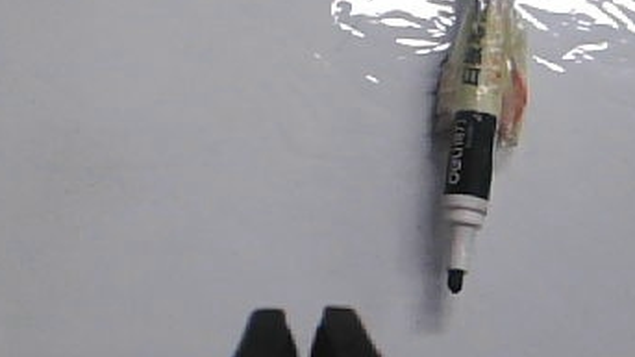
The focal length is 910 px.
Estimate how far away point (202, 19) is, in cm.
32.7
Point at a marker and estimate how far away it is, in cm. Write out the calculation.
Location: (484, 91)
Edges: (443, 95), (524, 95)
Size in the image = 524 - 443 = 81 px
Physical size ≈ 2.8 cm
Depth = focal length × physical size / size in the image = 910 × 2.8 / 81 = 31.5 cm
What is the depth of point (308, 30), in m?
0.327
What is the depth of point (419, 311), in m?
0.293
